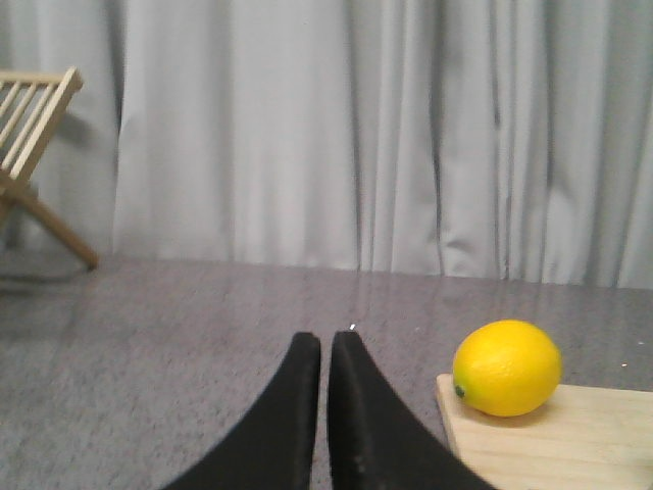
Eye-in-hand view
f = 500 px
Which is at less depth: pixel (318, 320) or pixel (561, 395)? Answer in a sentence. Of pixel (318, 320) and pixel (561, 395), nearest the camera position is pixel (561, 395).
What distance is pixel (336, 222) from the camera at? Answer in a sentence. From the viewpoint of this photo, pixel (336, 222) is 74.4cm away.
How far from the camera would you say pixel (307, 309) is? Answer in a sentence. The camera's distance to pixel (307, 309) comes out to 60.6cm.
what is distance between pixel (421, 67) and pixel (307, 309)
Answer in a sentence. The direct distance between pixel (421, 67) and pixel (307, 309) works out to 35.3cm.
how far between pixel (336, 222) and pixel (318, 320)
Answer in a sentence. distance from pixel (336, 222) to pixel (318, 320) is roughly 20.2cm
